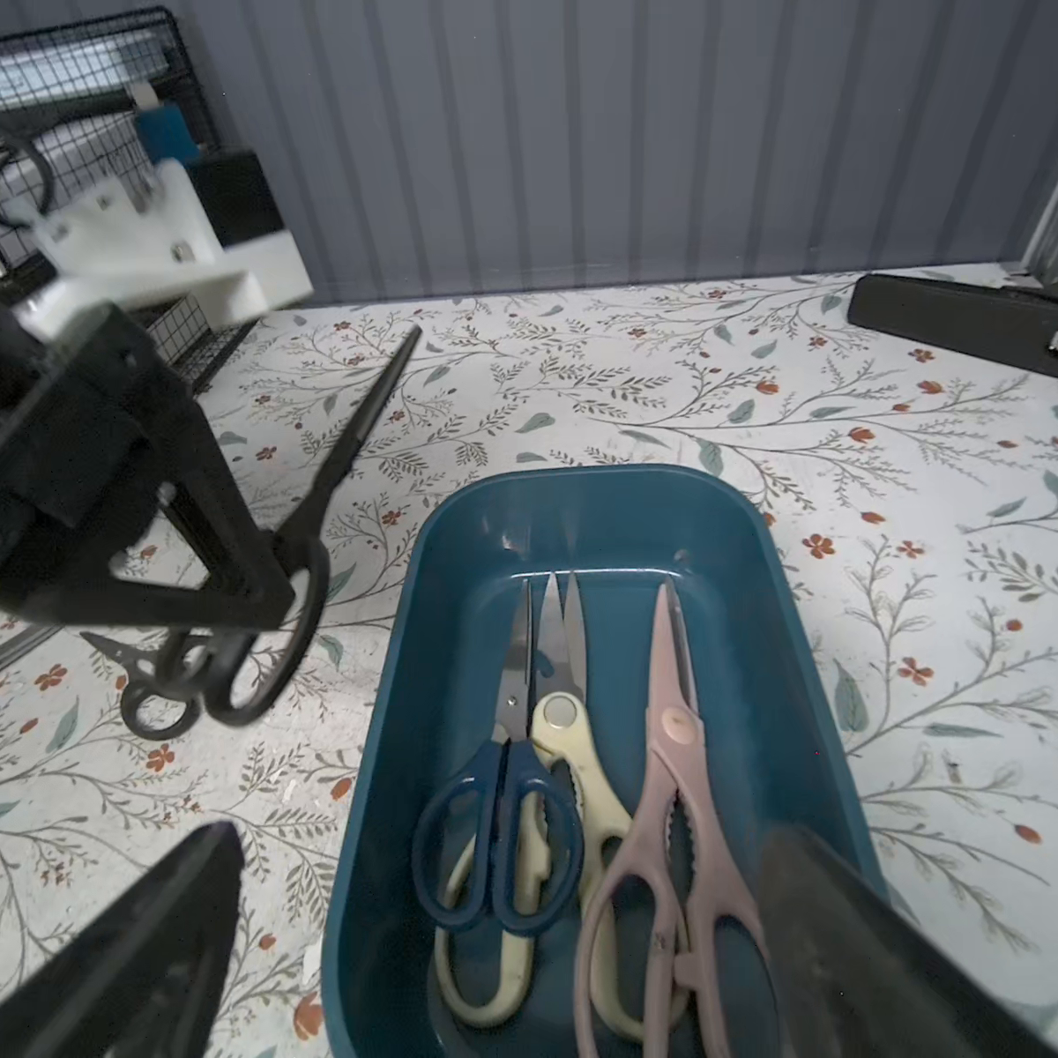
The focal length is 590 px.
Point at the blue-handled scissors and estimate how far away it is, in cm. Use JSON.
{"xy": [504, 773], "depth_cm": 25.9}
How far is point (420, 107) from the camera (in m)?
0.54
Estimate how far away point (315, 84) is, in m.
0.54
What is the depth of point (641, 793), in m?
0.26
